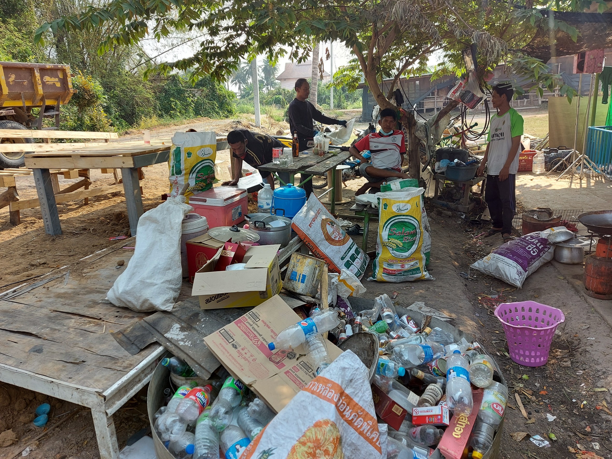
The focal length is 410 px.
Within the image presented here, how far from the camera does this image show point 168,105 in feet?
76.8

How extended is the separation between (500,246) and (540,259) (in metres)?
0.41

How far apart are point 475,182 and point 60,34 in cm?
2149

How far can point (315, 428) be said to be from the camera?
154cm

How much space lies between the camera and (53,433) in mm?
2348

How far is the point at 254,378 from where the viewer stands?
7.15 ft

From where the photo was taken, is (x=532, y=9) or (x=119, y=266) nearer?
(x=119, y=266)

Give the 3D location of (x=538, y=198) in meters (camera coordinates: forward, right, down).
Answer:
(7.43, 4.25, -0.57)

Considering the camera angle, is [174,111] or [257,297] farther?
[174,111]

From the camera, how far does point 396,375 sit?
2344mm

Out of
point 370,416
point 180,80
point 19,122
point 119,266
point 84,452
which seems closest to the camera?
point 370,416

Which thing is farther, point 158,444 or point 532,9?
point 532,9

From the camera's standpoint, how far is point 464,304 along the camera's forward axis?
12.3 feet

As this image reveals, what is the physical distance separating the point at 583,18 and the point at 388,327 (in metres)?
4.02

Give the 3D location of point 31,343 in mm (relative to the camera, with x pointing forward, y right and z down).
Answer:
(2381, -1610, 672)

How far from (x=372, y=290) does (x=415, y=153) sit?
12.5 feet

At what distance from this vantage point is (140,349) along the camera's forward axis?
232cm

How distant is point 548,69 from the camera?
3869mm

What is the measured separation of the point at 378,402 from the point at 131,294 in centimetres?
169

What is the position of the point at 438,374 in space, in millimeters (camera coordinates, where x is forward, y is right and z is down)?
(2455, 803, 879)

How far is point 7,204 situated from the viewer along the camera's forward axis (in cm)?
559

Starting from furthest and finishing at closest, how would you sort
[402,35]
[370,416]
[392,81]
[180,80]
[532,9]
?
[180,80]
[392,81]
[402,35]
[532,9]
[370,416]

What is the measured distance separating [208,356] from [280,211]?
2.21 metres
